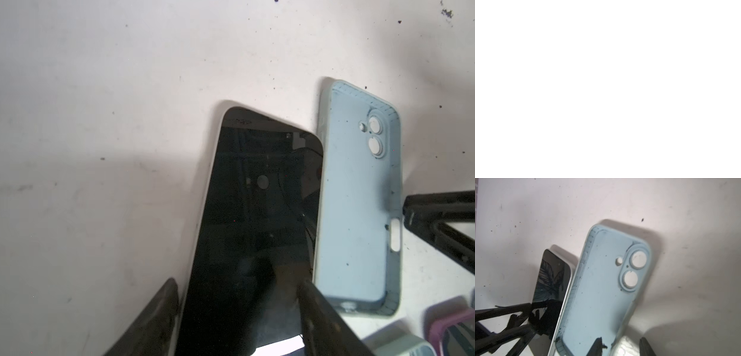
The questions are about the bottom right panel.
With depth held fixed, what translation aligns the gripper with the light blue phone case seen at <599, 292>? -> 0.021 metres to the left / 0.020 metres up
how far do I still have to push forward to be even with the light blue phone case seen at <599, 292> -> around 0.041 metres
